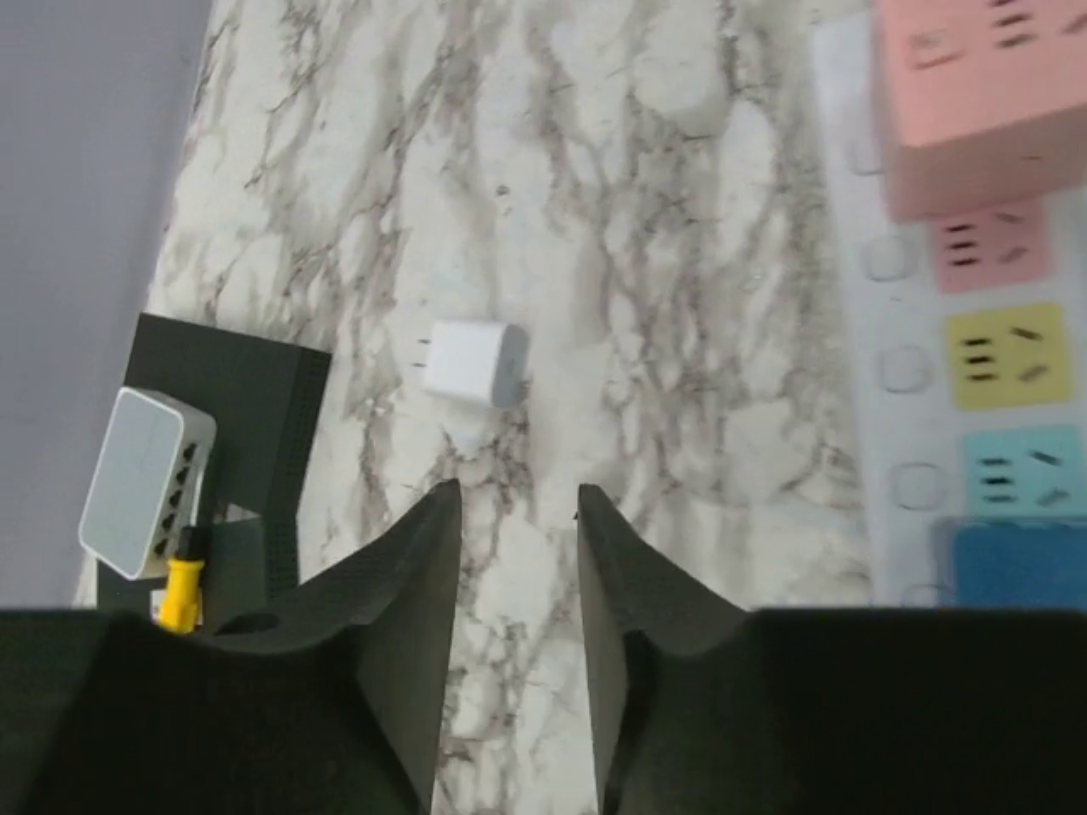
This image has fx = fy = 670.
Looking at a transparency of this image from its reverse side, is the power strip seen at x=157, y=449 to the right or left? Return JSON. Answer: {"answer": "right"}
Sorting detections by x ascending, would the power strip come after or before an object sitting exactly at the image centre? Return JSON. Answer: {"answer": "before"}
